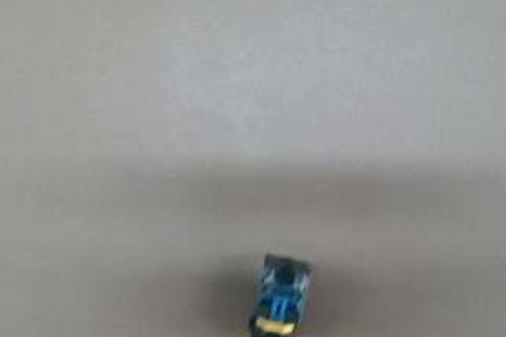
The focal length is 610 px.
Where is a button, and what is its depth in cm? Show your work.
Position in the image: (272, 334)
Opposite edges: (250, 320), (296, 328)
Apparent size = sqrt((296 - 250)^2 + (328 - 320)^2) = 47 px
True size ≈ 2.9 cm
Distance = focal length * true size / apparent size = 610 * 2.9 / 47 = 37.6 cm
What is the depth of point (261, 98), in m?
0.397
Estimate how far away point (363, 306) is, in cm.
40.4
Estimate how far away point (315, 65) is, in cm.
39.3
